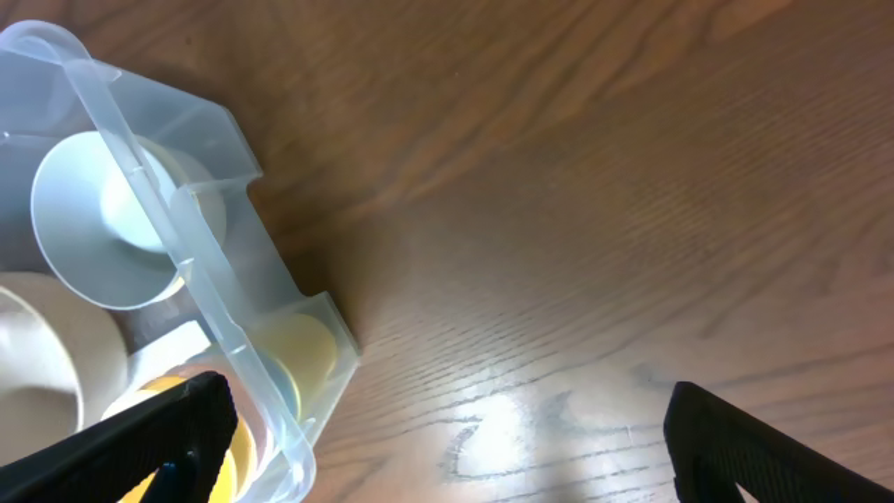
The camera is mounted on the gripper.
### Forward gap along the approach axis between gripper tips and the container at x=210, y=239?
0.140m

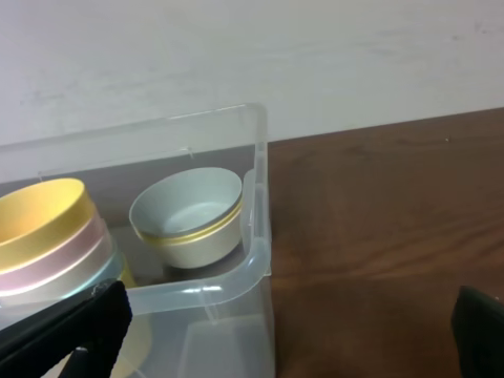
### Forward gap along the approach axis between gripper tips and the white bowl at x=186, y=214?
0.284m

